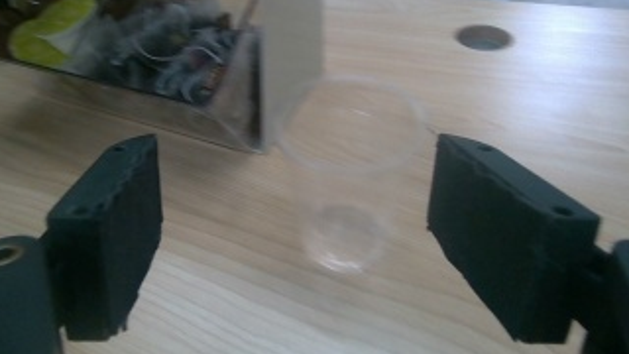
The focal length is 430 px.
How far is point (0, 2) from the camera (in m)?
0.379
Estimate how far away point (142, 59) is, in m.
0.309
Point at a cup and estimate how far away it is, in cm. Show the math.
Location: (350, 122)
Opposite edges: (309, 256), (366, 76)
Size in pixels = sqrt((366 - 309)^2 + (256 - 76)^2) = 189 px
Actual size ≈ 10.9 cm
Depth = focal length * actual size / size in pixels = 430 * 10.9 / 189 = 24.8 cm
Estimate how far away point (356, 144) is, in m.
0.280
